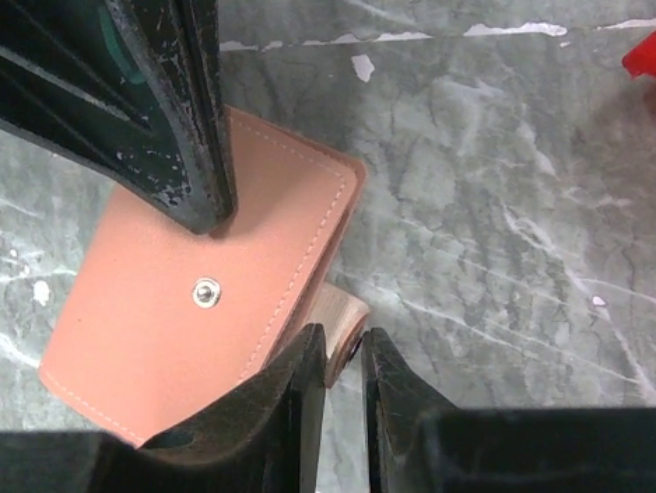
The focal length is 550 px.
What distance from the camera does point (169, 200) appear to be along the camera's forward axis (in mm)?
150

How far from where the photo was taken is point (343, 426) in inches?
7.22

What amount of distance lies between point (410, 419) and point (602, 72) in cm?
13.5

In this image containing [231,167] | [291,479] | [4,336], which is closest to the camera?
[291,479]

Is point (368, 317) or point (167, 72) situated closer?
point (167, 72)

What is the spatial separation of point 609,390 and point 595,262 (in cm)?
4.0

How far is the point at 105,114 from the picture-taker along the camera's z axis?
13.5cm

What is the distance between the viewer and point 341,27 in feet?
0.60

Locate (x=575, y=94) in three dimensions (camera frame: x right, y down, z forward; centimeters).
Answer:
(7.6, -4.7, 16.6)

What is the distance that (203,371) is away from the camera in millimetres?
165

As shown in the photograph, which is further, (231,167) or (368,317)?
(368,317)

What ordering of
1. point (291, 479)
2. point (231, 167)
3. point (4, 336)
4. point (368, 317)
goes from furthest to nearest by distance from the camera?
point (4, 336) → point (368, 317) → point (231, 167) → point (291, 479)

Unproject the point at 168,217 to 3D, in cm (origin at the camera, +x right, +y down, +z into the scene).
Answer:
(-4.4, -0.8, 15.6)

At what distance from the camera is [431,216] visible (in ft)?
0.58

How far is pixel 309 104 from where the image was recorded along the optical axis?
0.19 m

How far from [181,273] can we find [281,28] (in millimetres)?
88

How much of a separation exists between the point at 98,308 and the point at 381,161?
0.10 metres

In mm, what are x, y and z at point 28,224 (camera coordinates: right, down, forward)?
(-110, -8, 210)

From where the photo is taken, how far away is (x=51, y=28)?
0.12 m

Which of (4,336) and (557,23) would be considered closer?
(557,23)

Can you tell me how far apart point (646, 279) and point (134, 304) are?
157 millimetres

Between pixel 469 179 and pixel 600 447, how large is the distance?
0.15 metres

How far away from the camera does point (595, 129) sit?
0.17m
